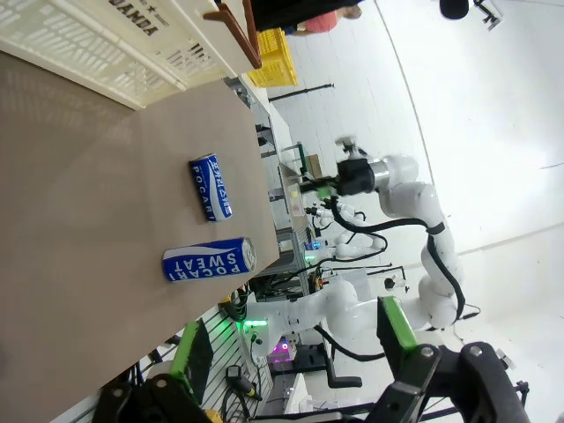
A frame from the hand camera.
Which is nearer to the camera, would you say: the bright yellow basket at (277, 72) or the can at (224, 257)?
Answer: the can
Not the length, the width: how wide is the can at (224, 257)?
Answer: 49 millimetres
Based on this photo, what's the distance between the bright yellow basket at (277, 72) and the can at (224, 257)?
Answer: 1116 millimetres
